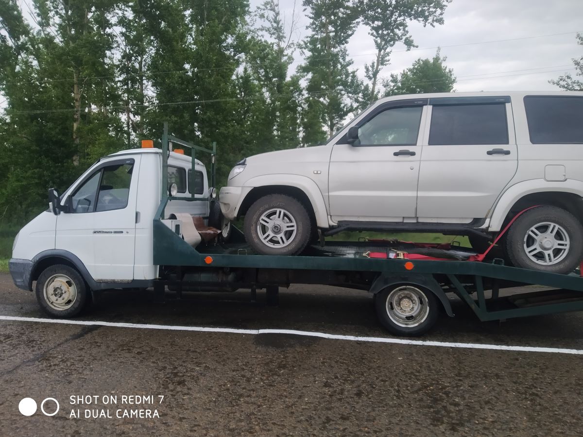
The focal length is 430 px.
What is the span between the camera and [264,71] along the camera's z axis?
19.5 m

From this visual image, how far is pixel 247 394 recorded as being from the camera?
3551 mm

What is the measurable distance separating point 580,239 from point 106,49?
21231 mm

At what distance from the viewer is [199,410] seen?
10.8 feet

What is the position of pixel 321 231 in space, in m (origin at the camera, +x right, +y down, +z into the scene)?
(0.37, 0.16, 5.35)

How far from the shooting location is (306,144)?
19.1 m

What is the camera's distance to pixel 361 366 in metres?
4.14

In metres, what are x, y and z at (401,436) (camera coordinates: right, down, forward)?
(0.75, 1.48, 2.95)

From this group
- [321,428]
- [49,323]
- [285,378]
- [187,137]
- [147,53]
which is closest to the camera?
[321,428]

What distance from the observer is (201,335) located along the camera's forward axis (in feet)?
16.6

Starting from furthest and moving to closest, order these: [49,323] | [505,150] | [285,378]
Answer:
[49,323] → [505,150] → [285,378]

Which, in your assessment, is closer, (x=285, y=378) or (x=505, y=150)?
(x=285, y=378)

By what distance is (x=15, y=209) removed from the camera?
19328 mm

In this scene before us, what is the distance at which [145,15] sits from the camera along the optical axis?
1869 centimetres

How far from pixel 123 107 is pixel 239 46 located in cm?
562

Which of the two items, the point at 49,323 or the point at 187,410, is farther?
the point at 49,323

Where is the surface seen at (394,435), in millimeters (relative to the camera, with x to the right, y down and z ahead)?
(703, 1481, 2959)

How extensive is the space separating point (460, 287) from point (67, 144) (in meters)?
17.2

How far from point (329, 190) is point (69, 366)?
3.21 m

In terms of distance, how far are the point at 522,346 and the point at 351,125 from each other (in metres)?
3.13

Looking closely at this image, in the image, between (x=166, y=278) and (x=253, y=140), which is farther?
(x=253, y=140)

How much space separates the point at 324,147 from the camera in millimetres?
5133

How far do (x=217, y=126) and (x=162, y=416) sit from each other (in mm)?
12460
